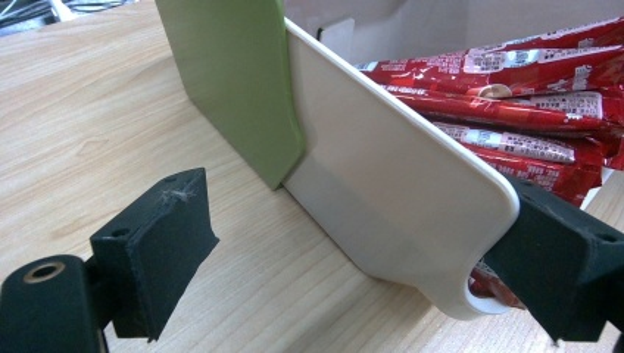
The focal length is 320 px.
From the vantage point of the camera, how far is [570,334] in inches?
2.50

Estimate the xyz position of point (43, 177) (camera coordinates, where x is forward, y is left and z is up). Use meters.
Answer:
(0.206, 0.174, -0.001)

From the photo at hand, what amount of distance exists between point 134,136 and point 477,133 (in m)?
0.222

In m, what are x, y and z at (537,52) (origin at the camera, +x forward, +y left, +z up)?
(0.108, -0.078, 0.042)

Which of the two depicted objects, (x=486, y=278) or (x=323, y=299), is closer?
(x=486, y=278)

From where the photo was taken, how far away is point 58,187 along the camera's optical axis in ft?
0.662

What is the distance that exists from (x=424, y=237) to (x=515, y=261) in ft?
0.081

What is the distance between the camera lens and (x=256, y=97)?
0.482ft

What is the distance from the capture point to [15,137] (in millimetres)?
226

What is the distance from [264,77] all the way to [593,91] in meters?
0.113

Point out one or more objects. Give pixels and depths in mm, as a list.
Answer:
- sachets (515, 111): 100 mm
- white side wall (398, 191): 93 mm

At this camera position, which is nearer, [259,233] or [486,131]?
[486,131]

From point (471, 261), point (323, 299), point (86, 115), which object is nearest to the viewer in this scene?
point (471, 261)

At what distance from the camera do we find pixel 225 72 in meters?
0.162

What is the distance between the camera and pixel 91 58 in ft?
0.937

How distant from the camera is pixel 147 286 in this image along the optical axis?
0.069 metres

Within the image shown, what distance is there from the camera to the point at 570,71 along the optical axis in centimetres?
9.9

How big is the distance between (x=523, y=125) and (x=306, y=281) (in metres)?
0.122
